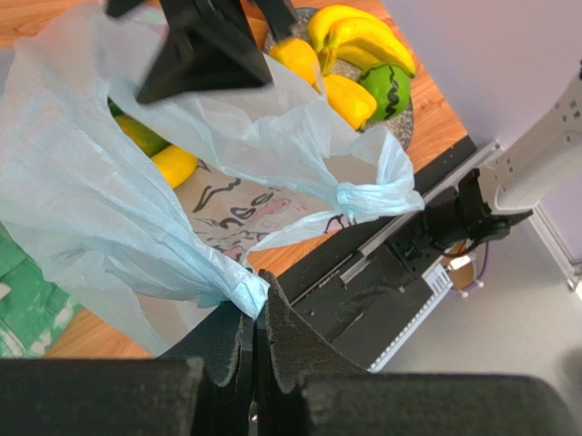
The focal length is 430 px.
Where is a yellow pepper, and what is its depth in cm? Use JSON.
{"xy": [351, 100], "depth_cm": 55.7}
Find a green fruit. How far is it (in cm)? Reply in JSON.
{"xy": [383, 78], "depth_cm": 59.5}
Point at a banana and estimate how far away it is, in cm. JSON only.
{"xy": [336, 12], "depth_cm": 62.3}
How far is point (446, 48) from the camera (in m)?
0.800
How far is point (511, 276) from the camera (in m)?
0.715
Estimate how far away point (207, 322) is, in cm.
9.9
